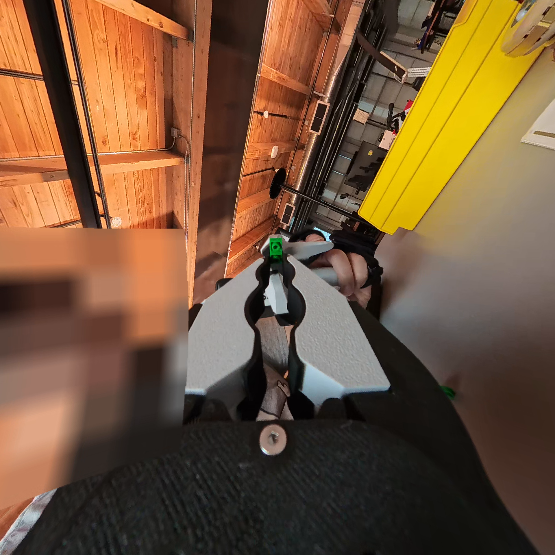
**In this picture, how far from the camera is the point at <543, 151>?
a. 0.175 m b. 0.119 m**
a.

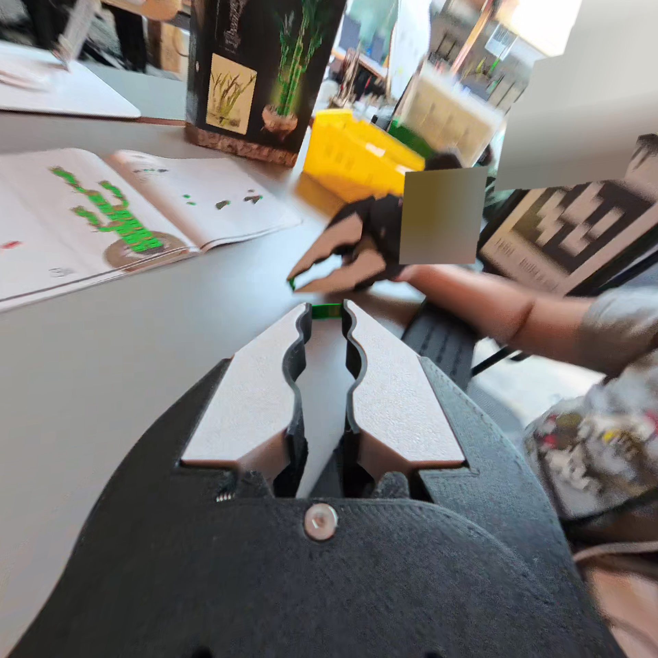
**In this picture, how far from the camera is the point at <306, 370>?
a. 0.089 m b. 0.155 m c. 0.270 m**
c.

